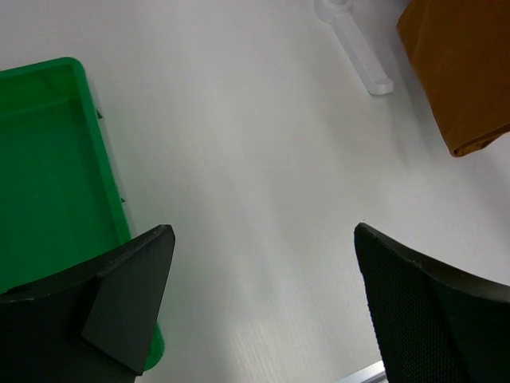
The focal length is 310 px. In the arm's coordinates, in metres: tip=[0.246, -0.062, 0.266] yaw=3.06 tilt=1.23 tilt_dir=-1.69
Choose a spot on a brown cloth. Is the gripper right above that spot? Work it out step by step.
Brown cloth: at (456, 40)
Going straight down, the gripper lands at: (242, 278)
Gap right in the image: about 0.241 m
Gap up in the image: about 0.258 m
Image right, in the arm's axes = (cos(yaw), sin(yaw)) = (cos(3.06), sin(3.06)) = (-0.997, 0.082)
Image up, in the arm's axes = (-sin(yaw), cos(yaw)) = (-0.082, -0.997)
Move = gap right * image right + gap up * image up = 0.241 * (-0.997, 0.082) + 0.258 * (-0.082, -0.997) = (-0.261, -0.237) m
Target = tip + move = (0.246, -0.062) + (-0.261, -0.237) = (-0.015, -0.299) m
Distance to move = sqrt((-0.261)^2 + (-0.237)^2) = 0.353 m
Lined up (within 0.02 m)? 0.353 >= 0.02, so no
